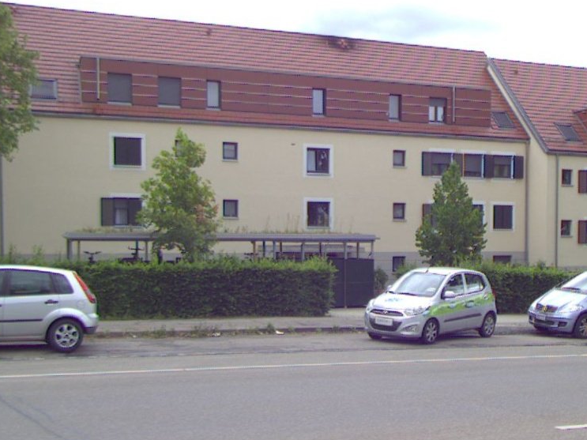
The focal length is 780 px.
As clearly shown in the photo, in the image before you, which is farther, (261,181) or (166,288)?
(261,181)

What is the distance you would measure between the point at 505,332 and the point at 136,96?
86.1ft

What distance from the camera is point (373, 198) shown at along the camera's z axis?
42311 mm

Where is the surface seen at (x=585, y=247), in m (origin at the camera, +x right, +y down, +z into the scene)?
(17.16, 1.54, 44.48)

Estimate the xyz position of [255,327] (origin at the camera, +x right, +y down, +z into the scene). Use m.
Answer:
(-0.83, 2.33, 17.56)

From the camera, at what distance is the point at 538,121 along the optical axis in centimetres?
4493

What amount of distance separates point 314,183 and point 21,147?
14.3m

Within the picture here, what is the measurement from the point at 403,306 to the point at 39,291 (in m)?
7.08

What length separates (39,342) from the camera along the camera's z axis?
13991 mm

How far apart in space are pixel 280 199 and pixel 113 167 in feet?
27.6

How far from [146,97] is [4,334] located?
2699 centimetres

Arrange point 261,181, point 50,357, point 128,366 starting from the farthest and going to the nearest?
1. point 261,181
2. point 50,357
3. point 128,366

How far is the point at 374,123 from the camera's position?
42.2 m

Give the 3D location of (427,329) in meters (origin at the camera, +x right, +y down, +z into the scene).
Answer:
(2.88, 2.26, 16.33)

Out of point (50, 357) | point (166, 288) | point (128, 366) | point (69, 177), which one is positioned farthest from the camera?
point (69, 177)

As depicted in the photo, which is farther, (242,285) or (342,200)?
(342,200)

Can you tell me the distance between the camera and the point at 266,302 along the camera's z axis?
2462 centimetres

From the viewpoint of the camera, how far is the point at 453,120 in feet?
145

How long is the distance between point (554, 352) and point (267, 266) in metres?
12.4

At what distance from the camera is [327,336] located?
15951 mm

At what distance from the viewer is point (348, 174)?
4187cm

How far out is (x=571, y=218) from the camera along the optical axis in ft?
145
